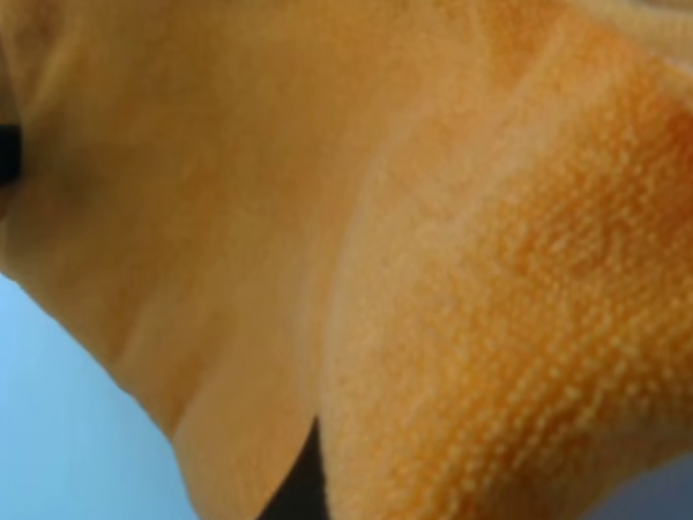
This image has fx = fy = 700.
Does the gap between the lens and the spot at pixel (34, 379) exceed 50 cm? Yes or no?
no
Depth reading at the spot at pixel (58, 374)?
28.2 cm from the camera.
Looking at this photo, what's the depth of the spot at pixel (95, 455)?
Estimated at 27.4 cm.
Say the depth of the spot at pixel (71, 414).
The spot at pixel (71, 414) sits about 28.0 cm away.
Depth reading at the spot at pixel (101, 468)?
27.3 cm from the camera.
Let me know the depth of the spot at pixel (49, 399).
Maybe 28.6 cm.
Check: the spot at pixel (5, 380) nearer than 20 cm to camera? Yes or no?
no
